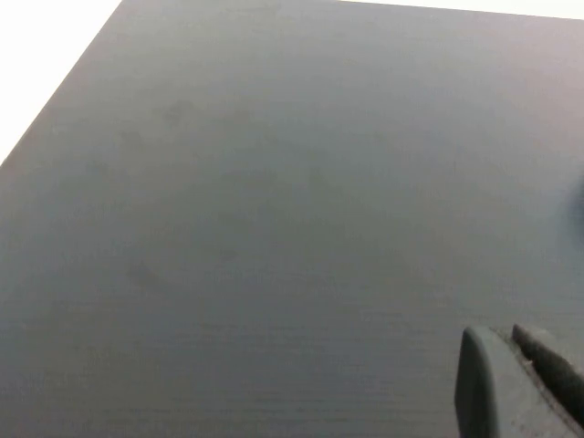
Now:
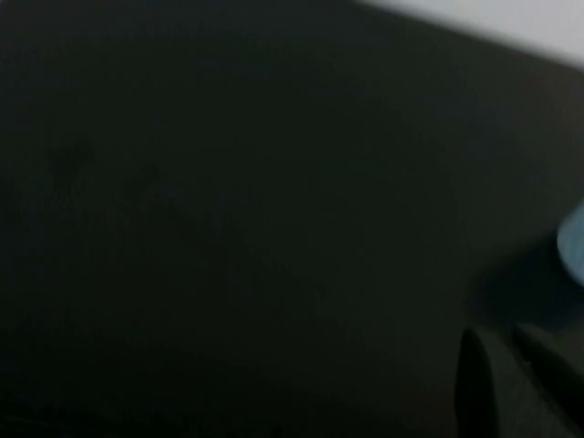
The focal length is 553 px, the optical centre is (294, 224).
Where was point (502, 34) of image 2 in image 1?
[523, 14]
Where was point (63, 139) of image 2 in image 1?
[173, 97]
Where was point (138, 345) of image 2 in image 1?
[266, 198]
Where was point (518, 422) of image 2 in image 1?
on the gripper
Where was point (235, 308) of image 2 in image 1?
[345, 174]
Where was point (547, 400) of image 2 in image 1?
on the gripper
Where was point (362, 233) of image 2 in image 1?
[444, 126]
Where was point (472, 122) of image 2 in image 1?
[519, 62]
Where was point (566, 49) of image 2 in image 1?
out of view
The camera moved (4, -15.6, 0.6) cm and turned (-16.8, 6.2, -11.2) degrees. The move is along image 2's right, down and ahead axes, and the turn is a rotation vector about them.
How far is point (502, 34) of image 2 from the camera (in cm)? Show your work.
Match in image 1: (523, 14)
Lens distortion: small
Corrected for the turn = (523, 14) rotated by (16.8, -6.2, 11.2) degrees = (542, -132)
Parallax in y = -132 − 34 = -166 px
Pixels from centre = -132 − 224 = -356 px
Depth = (focal length × move down − pixels from centre × move ahead) / parallax = (553 × (-15.6) − (-356) × 0.6) / (-166) = (-8626.8 − (-213.6)) / (-166) = -8413.2 / (-166) = 50.7 cm
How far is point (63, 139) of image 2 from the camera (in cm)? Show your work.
Match in image 1: (173, 97)
Lens distortion: small
Corrected for the turn = (173, 97) rotated by (16.8, -6.2, 11.2) degrees = (137, -131)
Parallax in y = -131 − 139 = -270 px
Pixels from centre = -131 − 224 = -355 px
Depth = (focal length × move down − pixels from centre × move ahead) / parallax = (553 × (-15.6) − (-355) × 0.6) / (-270) = (-8626.8 − (-213)) / (-270) = -8413.8 / (-270) = 31.2 cm
